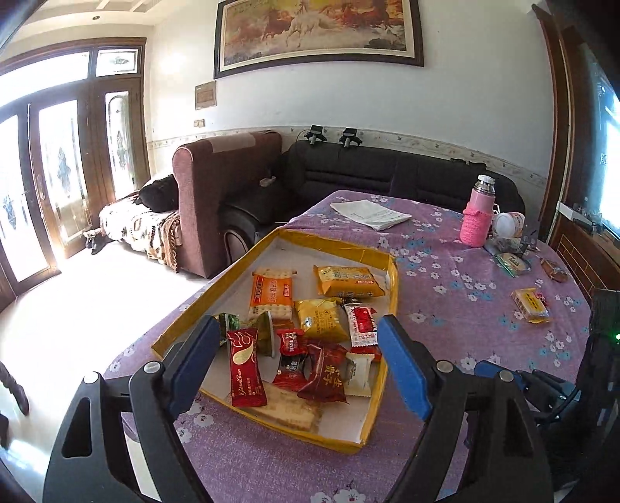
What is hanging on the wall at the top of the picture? It is a framed painting.
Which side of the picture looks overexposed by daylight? The left side is overexposed, with bright light coming through the glass doors and washing out the floor.
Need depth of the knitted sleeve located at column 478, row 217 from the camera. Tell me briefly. I'd estimate 0.5 m.
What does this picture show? A gripper is positioned over a shallow box of snack packets on a table with a purple floral cloth, in a living room with a dark sofa and a framed painting.
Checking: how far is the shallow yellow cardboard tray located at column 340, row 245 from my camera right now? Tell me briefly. 0.4 m or so.
